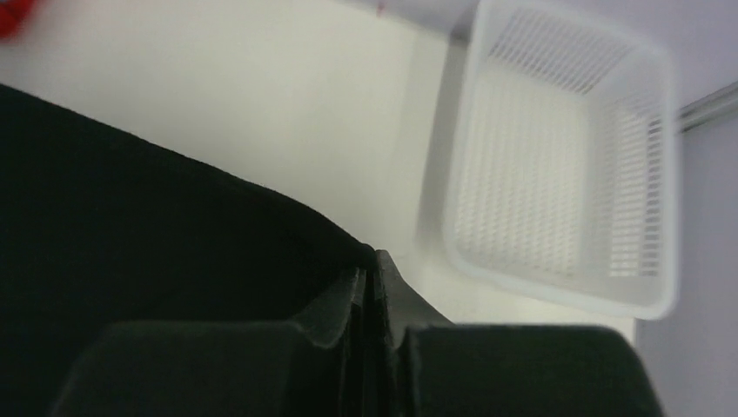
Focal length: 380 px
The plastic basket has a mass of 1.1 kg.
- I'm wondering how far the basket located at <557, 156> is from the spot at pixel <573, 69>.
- ~13.0 centimeters
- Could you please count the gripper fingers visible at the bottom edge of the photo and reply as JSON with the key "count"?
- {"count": 2}
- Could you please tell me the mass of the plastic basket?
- 1.1 kg
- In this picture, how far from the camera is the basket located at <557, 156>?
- ~51.9 centimeters
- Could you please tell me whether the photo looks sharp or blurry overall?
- The photo looks blurry overall, with soft edges on the objects in view.
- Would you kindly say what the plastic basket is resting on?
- The basket is resting on a pale, flat surface.
